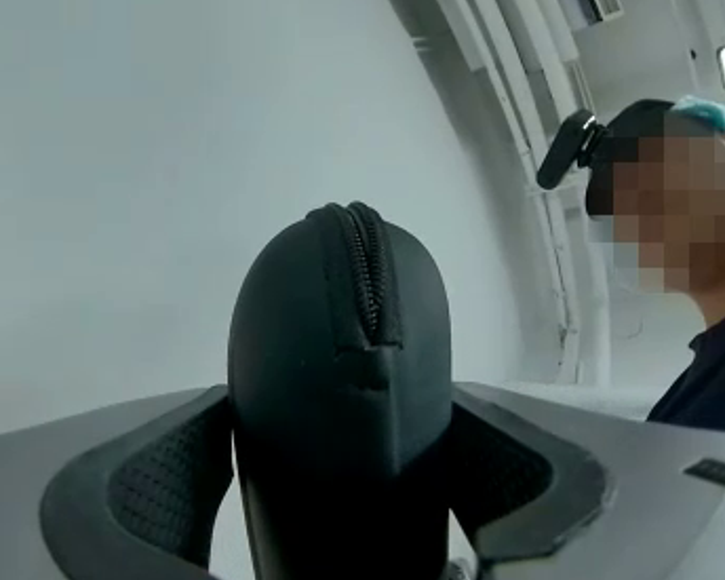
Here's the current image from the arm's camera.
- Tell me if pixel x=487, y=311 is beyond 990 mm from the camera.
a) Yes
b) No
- a
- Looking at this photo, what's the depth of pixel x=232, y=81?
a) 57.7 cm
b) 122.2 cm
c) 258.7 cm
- a
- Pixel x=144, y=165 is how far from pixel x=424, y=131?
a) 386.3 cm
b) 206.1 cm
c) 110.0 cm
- c
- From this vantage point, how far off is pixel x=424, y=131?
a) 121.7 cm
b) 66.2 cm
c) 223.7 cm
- a
